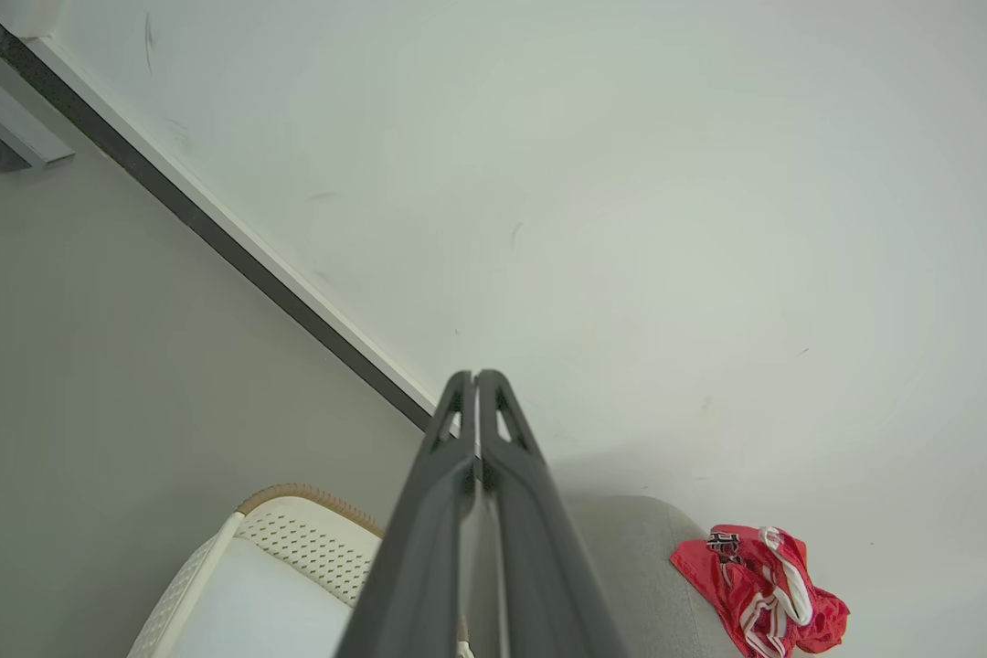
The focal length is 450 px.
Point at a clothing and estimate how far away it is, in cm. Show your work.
Pixel: (743, 565)
Edge pixels: (724, 622), (805, 558)
Size in the image = sqrt((805 - 724)^2 + (622 - 558)^2) = 103 px
Physical size ≈ 12.8 cm
Depth = focal length * physical size / size in the image = 450 * 12.8 / 103 = 55.9 cm
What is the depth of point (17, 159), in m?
0.48
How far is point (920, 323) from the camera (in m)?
0.60
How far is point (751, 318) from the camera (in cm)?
63.0
